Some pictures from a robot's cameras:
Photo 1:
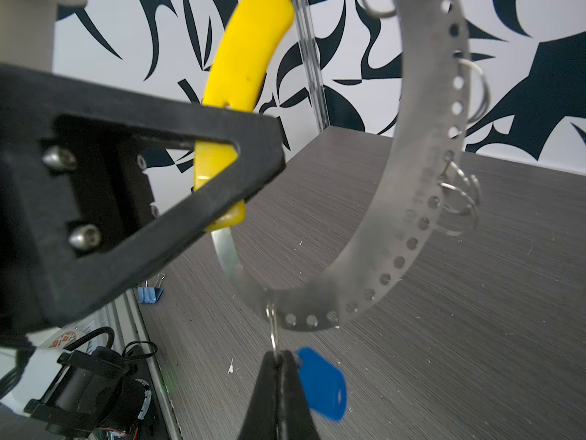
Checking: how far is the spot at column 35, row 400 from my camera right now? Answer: About 0.256 metres
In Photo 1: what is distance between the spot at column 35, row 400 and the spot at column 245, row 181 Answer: About 0.383 metres
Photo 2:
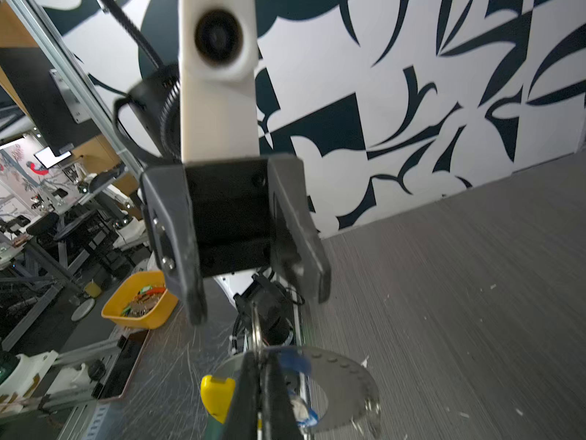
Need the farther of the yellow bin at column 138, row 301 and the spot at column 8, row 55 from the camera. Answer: The yellow bin at column 138, row 301
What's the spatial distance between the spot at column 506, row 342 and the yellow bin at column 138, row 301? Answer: About 0.862 metres
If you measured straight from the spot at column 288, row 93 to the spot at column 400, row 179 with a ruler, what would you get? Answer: About 0.367 metres
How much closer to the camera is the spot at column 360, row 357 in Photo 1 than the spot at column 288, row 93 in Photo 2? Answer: 0.213 metres
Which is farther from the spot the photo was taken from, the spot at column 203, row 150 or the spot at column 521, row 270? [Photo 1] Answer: The spot at column 521, row 270
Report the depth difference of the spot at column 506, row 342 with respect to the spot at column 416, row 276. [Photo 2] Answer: About -0.122 metres
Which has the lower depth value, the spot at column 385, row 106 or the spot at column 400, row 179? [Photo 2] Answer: The spot at column 385, row 106
